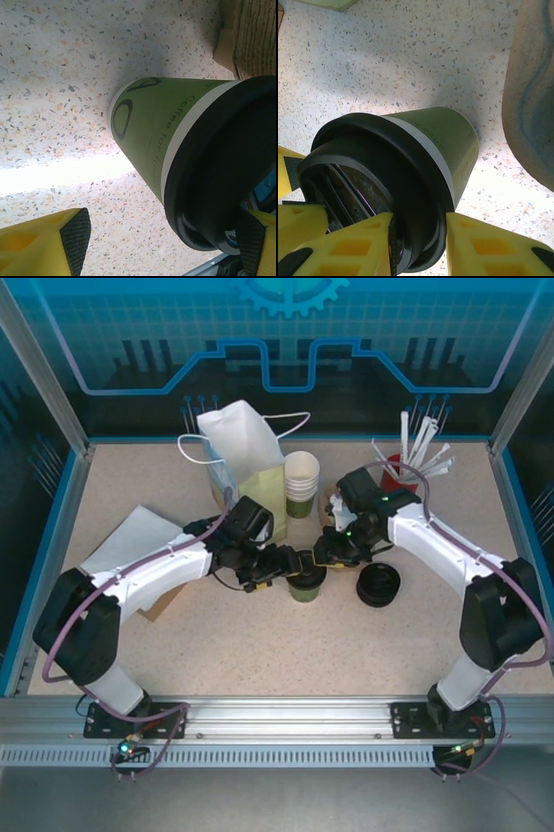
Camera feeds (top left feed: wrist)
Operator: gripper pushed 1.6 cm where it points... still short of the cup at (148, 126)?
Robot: Yep
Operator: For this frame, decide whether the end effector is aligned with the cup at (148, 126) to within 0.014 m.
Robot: Nope
